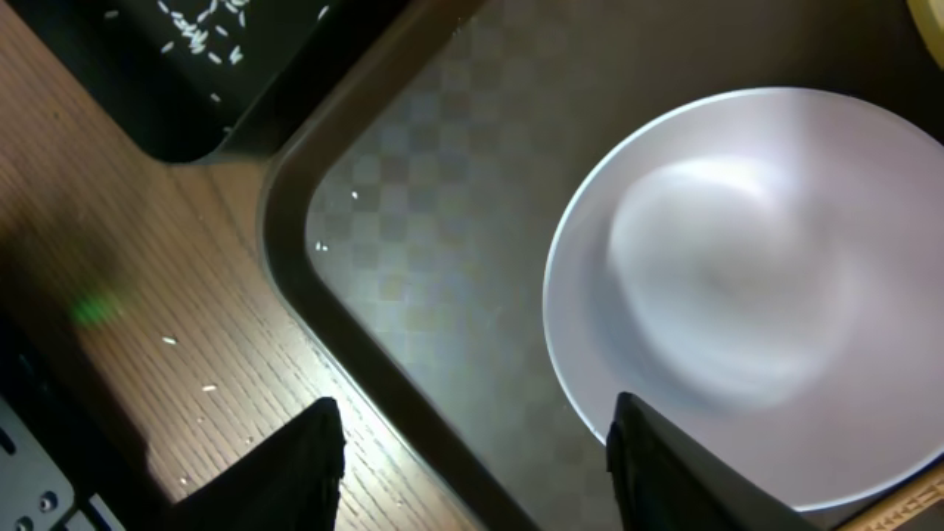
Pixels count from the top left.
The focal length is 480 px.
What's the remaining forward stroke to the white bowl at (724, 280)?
0.088 metres
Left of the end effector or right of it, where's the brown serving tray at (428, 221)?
left
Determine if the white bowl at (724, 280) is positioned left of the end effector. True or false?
false
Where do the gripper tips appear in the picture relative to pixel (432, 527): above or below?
above
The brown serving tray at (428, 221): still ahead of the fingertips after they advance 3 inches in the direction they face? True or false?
true
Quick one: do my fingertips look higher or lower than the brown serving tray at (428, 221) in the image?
lower
